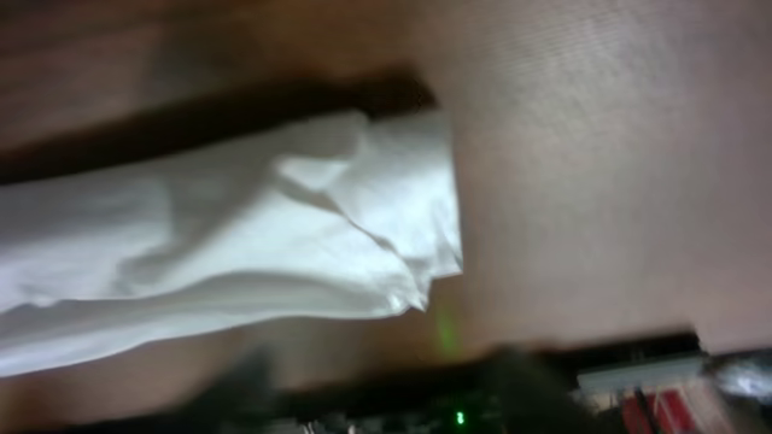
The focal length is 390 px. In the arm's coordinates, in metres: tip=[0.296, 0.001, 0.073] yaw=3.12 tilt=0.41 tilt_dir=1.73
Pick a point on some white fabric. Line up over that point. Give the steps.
White fabric: pixel (287, 222)
Where the gripper would land: (369, 192)
Gap right in the picture ≈ -0.030 m
Gap up in the picture ≈ -0.012 m
Picture right, in the arm's axes = (cos(yaw), sin(yaw)) = (cos(3.12), sin(3.12)) = (-1.000, 0.022)
Picture up, in the arm's axes = (-sin(yaw), cos(yaw)) = (-0.022, -1.000)
Move = gap right * picture right + gap up * picture up = -0.030 * (-1.000, 0.022) + (-0.012) * (-0.022, -1.000) = (0.030, 0.011) m
Target = tip + move = (0.296, 0.001) + (0.030, 0.011) = (0.326, 0.012) m
Distance to move = sqrt(0.030^2 + 0.011^2) = 0.032 m
Already lined up (within 0.02 m)? 0.032 >= 0.02, so no
